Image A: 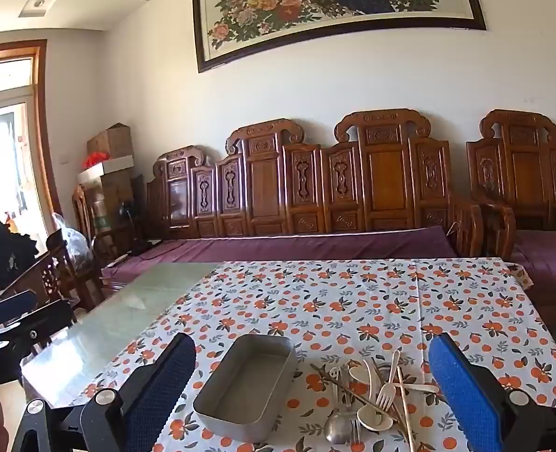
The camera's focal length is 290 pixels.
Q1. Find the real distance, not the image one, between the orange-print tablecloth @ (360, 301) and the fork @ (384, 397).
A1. ~32.0cm

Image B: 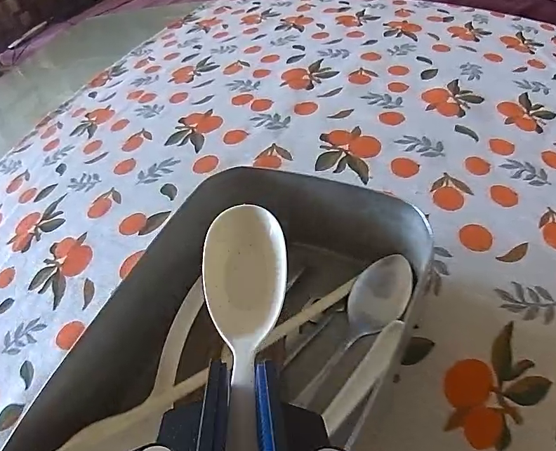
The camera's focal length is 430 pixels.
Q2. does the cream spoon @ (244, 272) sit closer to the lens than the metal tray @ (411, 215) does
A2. yes

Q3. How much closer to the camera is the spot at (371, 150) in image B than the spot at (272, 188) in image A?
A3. 139.3cm

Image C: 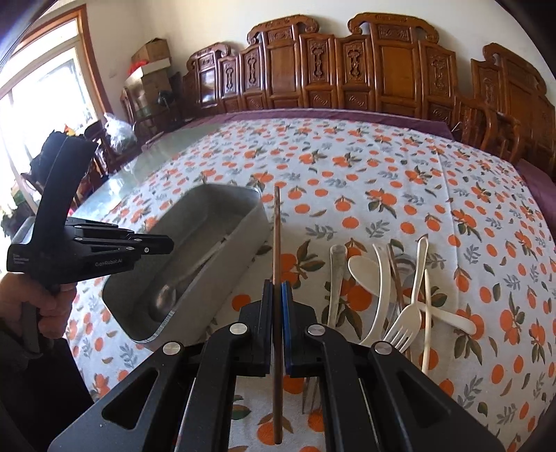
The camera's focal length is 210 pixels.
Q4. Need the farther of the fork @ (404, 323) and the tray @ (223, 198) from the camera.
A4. the tray

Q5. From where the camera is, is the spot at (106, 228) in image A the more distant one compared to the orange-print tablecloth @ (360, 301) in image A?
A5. yes

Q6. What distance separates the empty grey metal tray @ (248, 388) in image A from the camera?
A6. ~45.9cm

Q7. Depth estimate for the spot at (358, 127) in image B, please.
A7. ~32.8cm

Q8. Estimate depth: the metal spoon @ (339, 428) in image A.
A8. ~34.0cm

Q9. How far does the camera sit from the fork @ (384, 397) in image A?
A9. ~35.8cm

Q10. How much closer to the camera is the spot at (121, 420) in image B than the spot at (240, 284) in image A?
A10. 72.4cm

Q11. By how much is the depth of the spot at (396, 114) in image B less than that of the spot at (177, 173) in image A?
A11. 167.3cm

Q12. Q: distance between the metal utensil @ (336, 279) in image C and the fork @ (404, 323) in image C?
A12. ~8.3cm

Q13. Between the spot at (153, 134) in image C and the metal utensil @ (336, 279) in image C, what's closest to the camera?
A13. the metal utensil @ (336, 279) in image C

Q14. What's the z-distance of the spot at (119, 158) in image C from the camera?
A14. ~131.6cm

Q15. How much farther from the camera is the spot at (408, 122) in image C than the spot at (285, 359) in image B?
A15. 57.8cm

